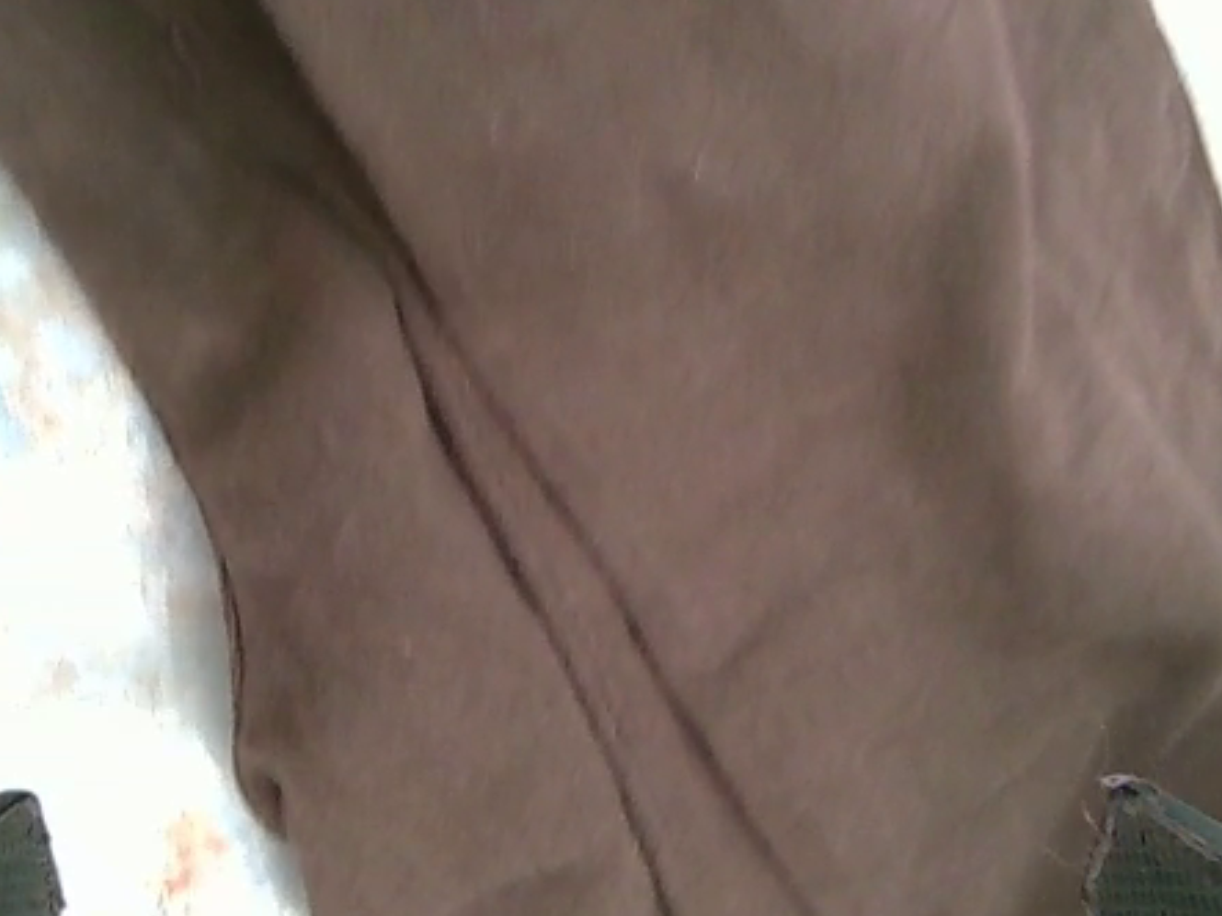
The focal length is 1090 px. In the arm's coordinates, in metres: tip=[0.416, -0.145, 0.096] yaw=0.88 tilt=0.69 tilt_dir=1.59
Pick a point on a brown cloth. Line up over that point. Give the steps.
Brown cloth: at (655, 255)
Spot straight below the gripper: (316, 693)
Error right in the image ≈ 0.052 m
Error up in the image ≈ 0.065 m
Image right, in the arm's axes = (cos(yaw), sin(yaw)) = (cos(0.88), sin(0.88)) = (0.637, 0.771)
Image up, in the arm's axes = (-sin(yaw), cos(yaw)) = (-0.771, 0.637)
Move = error right · image right + error up · image up = 0.052 · (0.637, 0.771) + 0.065 · (-0.771, 0.637) = (-0.017, 0.081) m
Goal = tip + move = (0.416, -0.145) + (-0.017, 0.081) = (0.399, -0.064) m
Length of the move = √((-0.017)² + 0.081²) = 0.083 m
Lined up before the move (within 0.02 m)? 0.083 ≥ 0.02, so no
